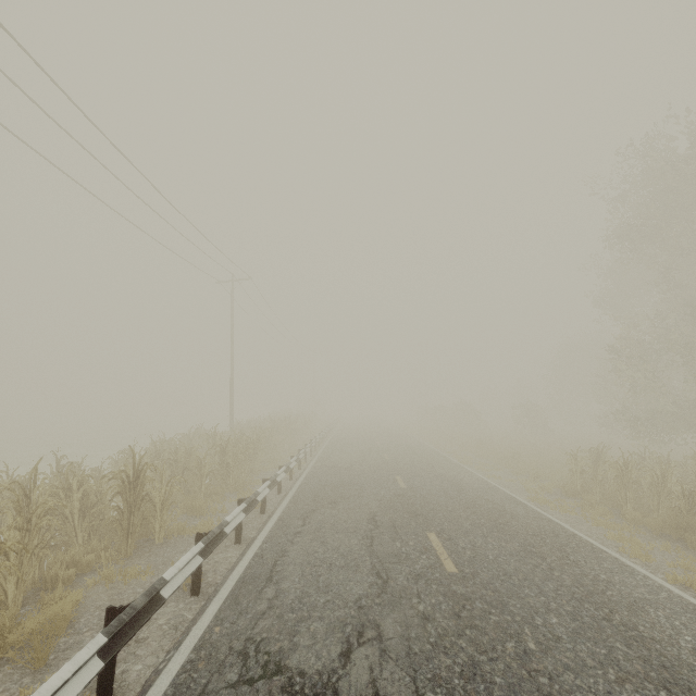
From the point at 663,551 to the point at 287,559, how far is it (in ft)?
26.8

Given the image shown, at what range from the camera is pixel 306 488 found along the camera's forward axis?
11500mm

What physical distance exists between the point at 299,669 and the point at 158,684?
1435 mm

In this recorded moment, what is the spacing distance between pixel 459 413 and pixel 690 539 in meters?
34.7

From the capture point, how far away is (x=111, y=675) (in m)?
3.45

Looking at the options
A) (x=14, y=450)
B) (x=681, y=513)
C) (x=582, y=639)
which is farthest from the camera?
(x=14, y=450)

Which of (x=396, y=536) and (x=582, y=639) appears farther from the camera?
(x=396, y=536)

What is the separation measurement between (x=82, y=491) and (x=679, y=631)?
1027 centimetres

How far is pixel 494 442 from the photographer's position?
26.9m

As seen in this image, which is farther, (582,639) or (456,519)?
(456,519)

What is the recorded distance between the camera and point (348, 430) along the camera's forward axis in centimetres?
3500

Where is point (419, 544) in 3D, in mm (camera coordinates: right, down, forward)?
(1426, 3929, 6965)

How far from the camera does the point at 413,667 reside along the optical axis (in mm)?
3730

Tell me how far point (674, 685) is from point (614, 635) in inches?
30.5

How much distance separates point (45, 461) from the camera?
18734mm

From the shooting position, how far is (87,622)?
475 cm

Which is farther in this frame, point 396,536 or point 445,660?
point 396,536

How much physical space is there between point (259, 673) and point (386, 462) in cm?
1306

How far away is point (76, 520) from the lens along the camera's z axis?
23.3 feet

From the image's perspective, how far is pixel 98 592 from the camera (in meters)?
5.48

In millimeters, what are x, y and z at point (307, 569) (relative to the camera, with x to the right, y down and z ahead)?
(-695, 3773, 5934)

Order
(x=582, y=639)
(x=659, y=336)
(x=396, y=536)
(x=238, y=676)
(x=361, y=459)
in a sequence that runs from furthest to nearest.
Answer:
(x=659, y=336) → (x=361, y=459) → (x=396, y=536) → (x=582, y=639) → (x=238, y=676)
